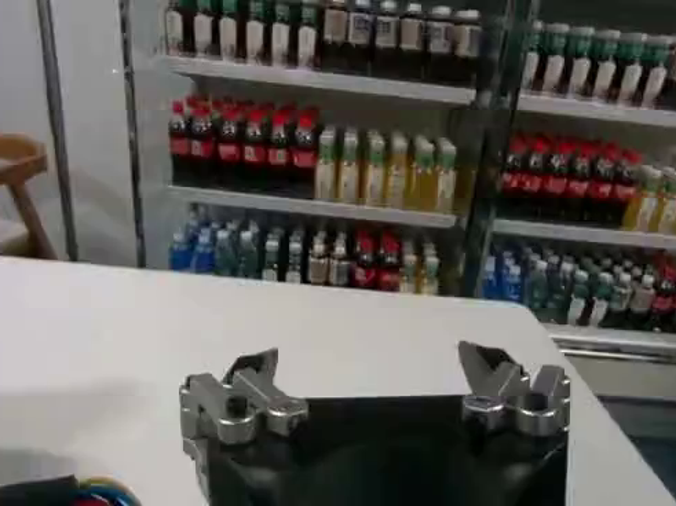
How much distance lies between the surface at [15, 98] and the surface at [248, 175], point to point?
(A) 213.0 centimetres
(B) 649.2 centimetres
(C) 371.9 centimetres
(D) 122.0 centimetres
D
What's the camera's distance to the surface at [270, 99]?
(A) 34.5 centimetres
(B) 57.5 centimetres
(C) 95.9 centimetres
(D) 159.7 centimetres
D
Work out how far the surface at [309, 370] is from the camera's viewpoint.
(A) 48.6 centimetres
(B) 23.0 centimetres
A
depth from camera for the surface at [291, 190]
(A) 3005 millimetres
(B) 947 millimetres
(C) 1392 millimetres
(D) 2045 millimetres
C
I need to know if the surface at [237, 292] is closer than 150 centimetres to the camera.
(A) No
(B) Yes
B
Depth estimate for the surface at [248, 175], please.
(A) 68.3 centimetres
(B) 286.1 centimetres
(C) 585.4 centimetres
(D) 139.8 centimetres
D
